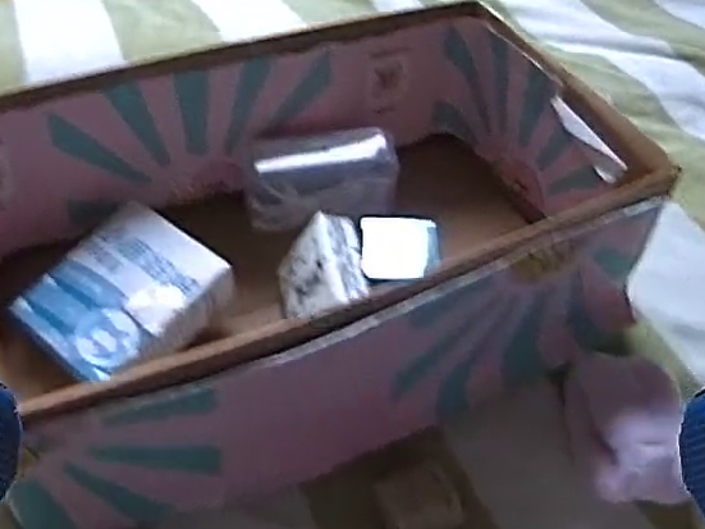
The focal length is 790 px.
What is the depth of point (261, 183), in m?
0.405
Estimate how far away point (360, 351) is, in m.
0.280
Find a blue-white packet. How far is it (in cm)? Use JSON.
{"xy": [123, 293], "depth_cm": 34.2}
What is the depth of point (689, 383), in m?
0.377
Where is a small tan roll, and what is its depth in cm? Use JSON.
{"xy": [417, 505], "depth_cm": 30.4}
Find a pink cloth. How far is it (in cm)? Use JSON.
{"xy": [628, 425], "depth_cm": 31.8}
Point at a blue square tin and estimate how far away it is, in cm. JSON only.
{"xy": [397, 249], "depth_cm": 38.2}
